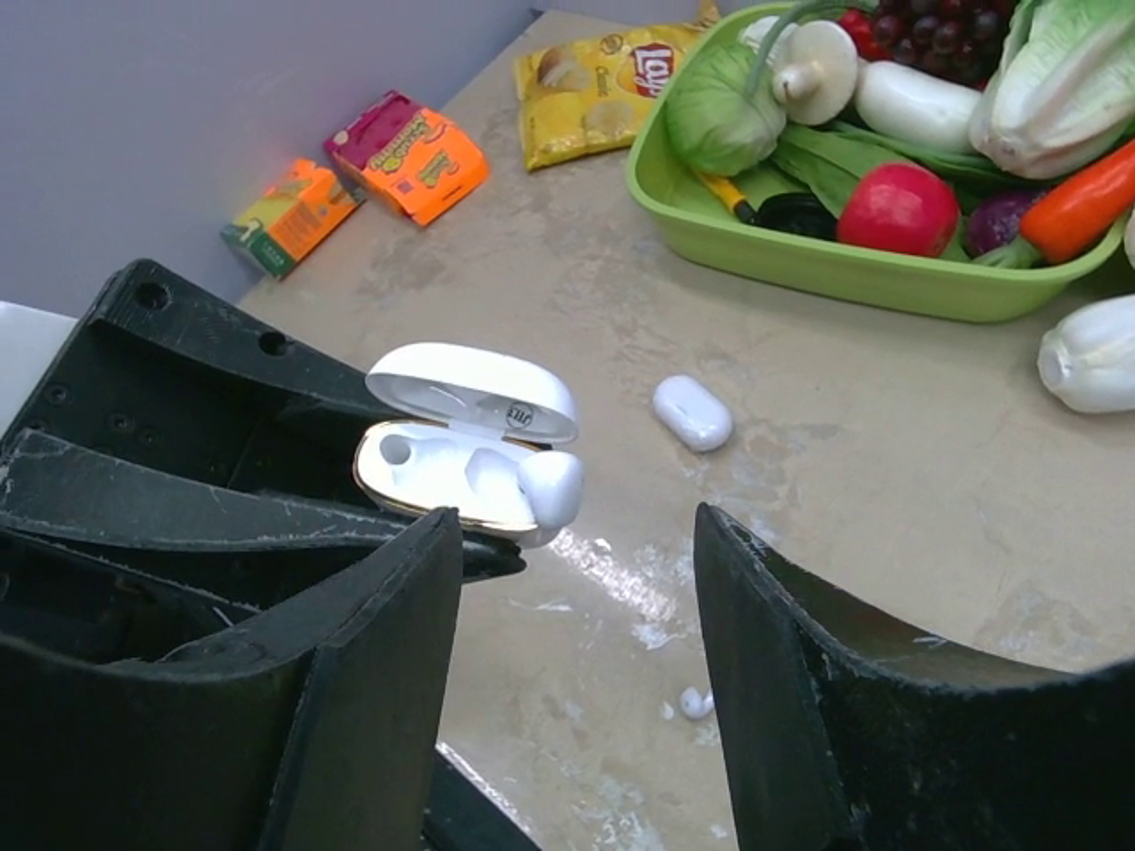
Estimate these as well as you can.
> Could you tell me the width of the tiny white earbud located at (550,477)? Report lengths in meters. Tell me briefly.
Something like 0.013 metres.
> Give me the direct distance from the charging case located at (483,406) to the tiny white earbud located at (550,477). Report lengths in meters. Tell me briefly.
Close to 0.029 metres.
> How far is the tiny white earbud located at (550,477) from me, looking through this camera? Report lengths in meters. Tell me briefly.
0.156 metres from the camera.
